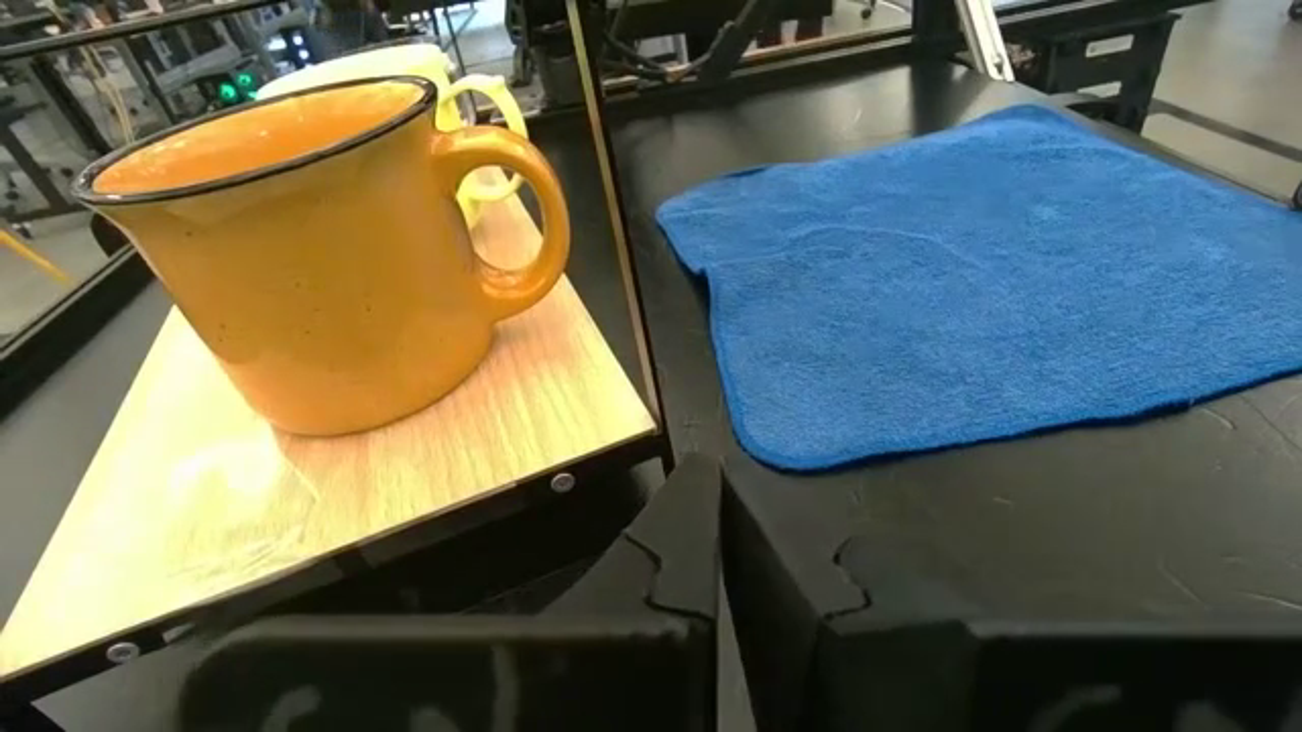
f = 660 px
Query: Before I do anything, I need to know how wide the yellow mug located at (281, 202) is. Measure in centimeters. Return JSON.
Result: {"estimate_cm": 10.1}
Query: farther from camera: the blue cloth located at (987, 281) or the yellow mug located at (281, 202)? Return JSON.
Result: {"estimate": "blue cloth"}
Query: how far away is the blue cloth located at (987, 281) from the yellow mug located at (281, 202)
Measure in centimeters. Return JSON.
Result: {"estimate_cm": 29.1}
